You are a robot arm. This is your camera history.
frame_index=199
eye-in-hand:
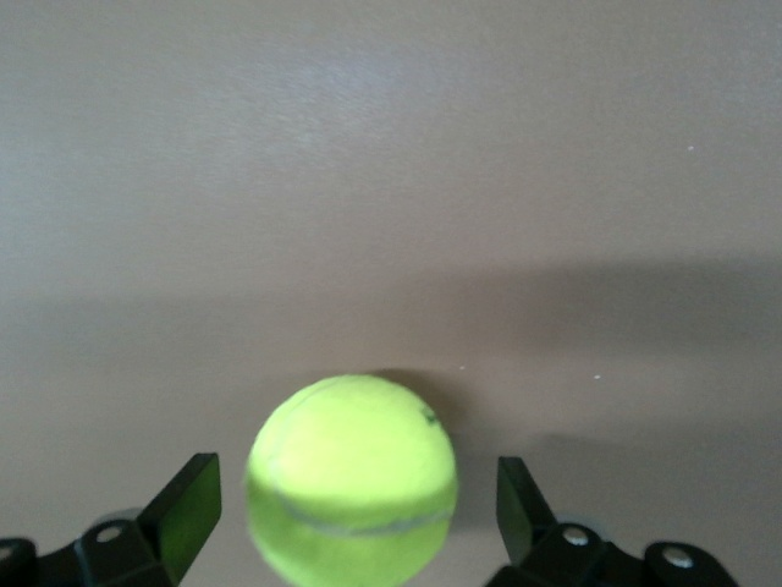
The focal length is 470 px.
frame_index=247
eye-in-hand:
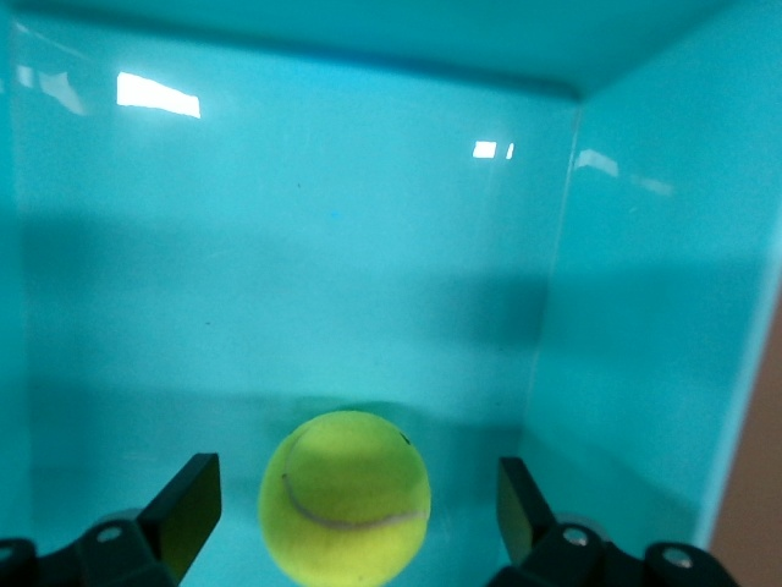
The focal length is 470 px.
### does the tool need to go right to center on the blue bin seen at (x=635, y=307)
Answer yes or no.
Yes.

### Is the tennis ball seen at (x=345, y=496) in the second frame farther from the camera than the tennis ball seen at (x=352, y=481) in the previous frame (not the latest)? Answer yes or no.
Yes.

